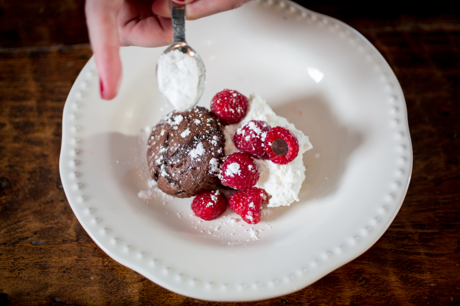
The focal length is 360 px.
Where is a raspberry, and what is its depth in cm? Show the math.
Pixel: (248, 203)
Edges: (233, 211), (267, 195)
Size in the image = √((267 - 233)² + (211 - 195)²) = 38 px
True size ≈ 2.3 cm
Distance = focal length × true size / size in the image = 360 × 2.3 / 38 = 21.8 cm
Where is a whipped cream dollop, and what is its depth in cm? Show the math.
Pixel: (268, 170)
Edges: (249, 97), (292, 201)
Size in the image = √((292 - 249)² + (201 - 97)²) = 113 px
True size ≈ 7.0 cm
Distance = focal length × true size / size in the image = 360 × 7.0 / 113 = 22.3 cm
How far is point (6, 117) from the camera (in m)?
0.271
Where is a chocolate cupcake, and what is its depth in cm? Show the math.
Pixel: (186, 151)
Edges: (171, 194), (201, 107)
Size in the image = √((201 - 171)² + (194 - 107)²) = 92 px
True size ≈ 5.8 cm
Distance = focal length × true size / size in the image = 360 × 5.8 / 92 = 22.7 cm
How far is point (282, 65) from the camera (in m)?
0.267
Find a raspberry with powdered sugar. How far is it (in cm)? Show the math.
Pixel: (239, 171)
Edges: (220, 172), (258, 170)
Size in the image = √((258 - 220)² + (172 - 170)²) = 38 px
True size ≈ 2.3 cm
Distance = focal length × true size / size in the image = 360 × 2.3 / 38 = 21.8 cm
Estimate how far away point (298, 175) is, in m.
0.225
